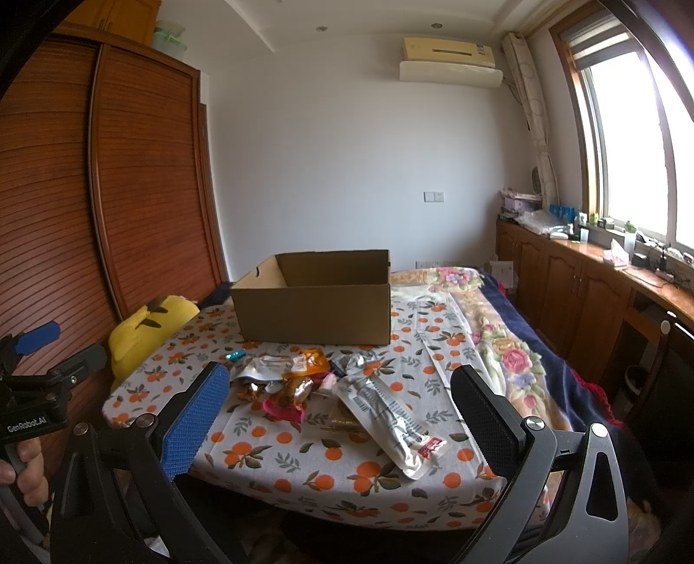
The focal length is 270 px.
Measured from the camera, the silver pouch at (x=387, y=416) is 29cm away.
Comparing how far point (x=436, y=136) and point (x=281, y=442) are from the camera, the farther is point (x=436, y=136).
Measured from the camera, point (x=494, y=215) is 201cm away.
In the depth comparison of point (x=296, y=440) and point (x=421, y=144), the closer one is point (x=296, y=440).
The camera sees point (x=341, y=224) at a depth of 221cm.
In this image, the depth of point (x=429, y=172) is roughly 196cm.
